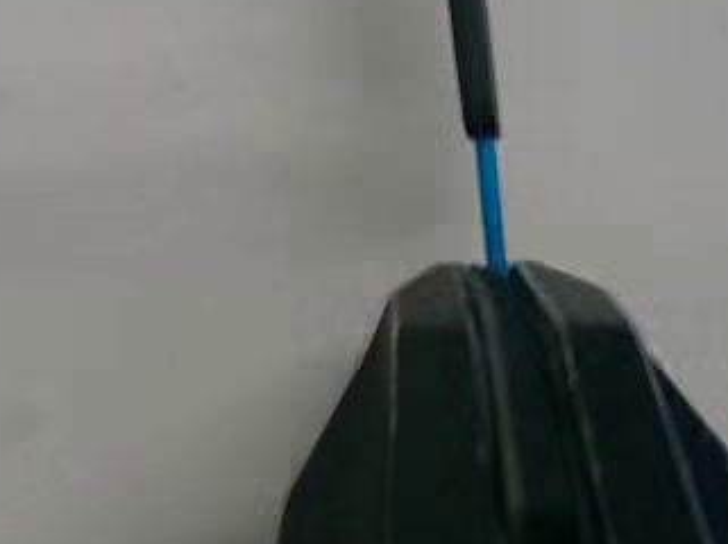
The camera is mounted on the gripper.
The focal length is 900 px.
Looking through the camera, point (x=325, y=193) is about 11.0 cm away.
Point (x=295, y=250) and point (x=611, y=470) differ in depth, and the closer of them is point (x=611, y=470).
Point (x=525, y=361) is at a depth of 6.9 cm.
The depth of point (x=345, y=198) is 11.0 cm.
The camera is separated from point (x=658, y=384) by 6.6 cm.
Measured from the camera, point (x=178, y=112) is 11.5 cm away.
